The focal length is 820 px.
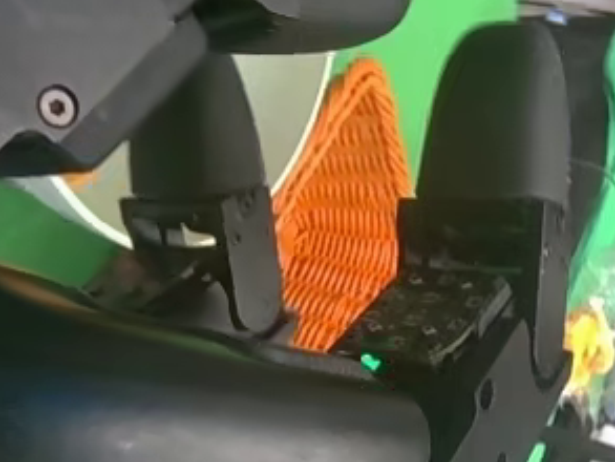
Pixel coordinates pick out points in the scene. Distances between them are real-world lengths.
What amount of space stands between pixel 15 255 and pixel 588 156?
0.990 metres

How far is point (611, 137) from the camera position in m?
1.228

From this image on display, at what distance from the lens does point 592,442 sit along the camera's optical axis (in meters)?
0.917

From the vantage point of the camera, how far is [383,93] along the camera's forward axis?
1.604 feet

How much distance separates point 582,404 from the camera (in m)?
1.192

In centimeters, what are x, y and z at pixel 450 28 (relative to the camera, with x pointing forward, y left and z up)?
(77.0, -13.7, 19.4)

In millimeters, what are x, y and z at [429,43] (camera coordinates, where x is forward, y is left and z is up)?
(739, -112, 172)

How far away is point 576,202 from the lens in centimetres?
117.7

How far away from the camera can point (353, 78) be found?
1.485 ft

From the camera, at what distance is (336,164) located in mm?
541

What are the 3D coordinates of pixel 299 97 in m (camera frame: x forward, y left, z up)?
(0.396, 0.003, 0.064)

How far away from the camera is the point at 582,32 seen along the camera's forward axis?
133.2 cm

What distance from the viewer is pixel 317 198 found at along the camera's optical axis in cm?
55.9
